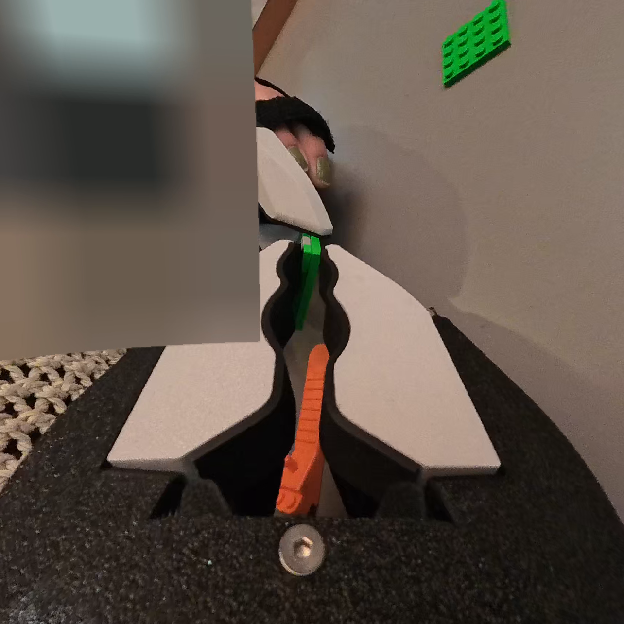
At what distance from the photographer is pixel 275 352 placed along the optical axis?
92 mm

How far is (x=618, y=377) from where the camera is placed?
104 millimetres

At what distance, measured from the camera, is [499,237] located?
0.142 metres

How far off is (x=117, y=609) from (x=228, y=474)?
0.081 ft

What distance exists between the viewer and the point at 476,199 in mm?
155

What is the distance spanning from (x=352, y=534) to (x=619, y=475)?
0.269 feet

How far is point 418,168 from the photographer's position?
18.7 cm

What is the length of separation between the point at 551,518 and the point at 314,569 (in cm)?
3.5

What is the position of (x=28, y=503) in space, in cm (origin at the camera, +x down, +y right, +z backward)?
(2.8, -4.2, -6.0)

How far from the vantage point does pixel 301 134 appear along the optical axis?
18.5cm

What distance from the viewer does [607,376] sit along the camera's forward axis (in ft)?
0.346

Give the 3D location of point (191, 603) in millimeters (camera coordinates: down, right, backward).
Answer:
(33, -14, -48)

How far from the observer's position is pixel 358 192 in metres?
0.219

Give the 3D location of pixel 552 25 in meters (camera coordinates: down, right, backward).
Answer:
(-0.118, 0.098, -0.151)

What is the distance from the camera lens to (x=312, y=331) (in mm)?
211
